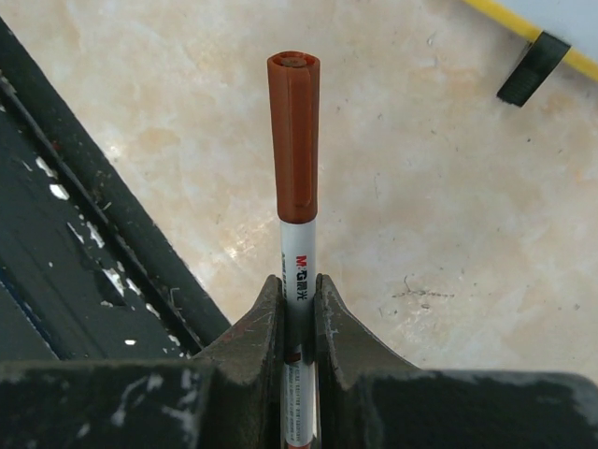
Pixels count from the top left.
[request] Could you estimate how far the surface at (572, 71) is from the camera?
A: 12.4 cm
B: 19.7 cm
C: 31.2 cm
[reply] B
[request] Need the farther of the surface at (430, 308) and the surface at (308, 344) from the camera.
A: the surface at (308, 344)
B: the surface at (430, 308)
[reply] B
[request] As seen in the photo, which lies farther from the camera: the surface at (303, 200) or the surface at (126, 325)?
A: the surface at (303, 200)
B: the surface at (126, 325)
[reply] B
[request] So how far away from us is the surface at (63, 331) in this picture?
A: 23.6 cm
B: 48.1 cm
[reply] A
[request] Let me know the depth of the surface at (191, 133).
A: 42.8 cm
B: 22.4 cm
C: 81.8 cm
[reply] B
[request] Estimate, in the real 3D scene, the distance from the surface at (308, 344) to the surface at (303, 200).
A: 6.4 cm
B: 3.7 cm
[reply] B
